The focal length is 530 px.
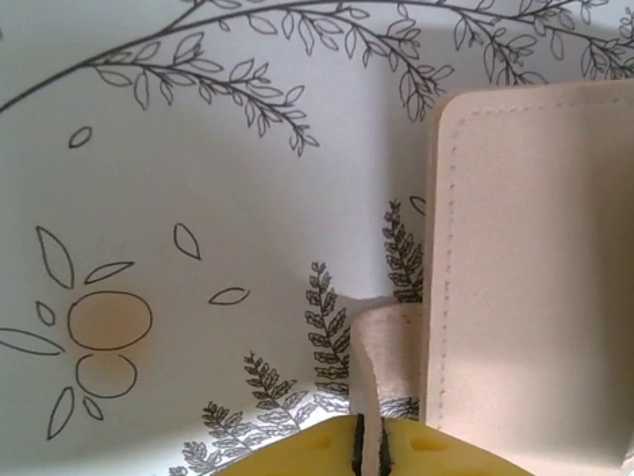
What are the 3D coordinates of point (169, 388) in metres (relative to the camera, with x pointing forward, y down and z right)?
(0.096, 0.027, -0.026)

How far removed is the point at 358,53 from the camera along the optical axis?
8.9 cm

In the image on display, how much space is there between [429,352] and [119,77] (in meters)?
0.072

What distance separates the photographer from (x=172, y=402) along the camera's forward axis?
0.317 ft

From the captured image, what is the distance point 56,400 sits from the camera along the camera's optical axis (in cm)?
9.1

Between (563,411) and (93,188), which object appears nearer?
(93,188)

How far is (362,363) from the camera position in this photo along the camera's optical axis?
0.100 meters

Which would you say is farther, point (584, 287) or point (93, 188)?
point (584, 287)

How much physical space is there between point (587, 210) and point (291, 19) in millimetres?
70

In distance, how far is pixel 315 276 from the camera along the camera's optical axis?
0.098m

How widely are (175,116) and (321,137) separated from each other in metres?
0.024

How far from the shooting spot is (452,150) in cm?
9.3

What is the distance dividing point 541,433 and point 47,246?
4.36 inches

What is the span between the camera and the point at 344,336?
4.05 inches

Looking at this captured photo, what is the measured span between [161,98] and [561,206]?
77 millimetres

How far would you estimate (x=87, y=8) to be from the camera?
0.077 metres

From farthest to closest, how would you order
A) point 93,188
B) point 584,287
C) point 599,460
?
1. point 599,460
2. point 584,287
3. point 93,188

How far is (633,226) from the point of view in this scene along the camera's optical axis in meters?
0.110

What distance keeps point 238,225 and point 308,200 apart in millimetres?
13

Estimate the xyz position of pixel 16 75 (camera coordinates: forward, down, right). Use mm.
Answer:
(77, -22, -41)

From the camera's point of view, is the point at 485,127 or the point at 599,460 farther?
the point at 599,460

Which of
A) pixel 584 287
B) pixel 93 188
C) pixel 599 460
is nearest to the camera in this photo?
pixel 93 188

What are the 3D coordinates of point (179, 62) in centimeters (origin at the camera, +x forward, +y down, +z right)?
(8.2, -2.6, -2.1)
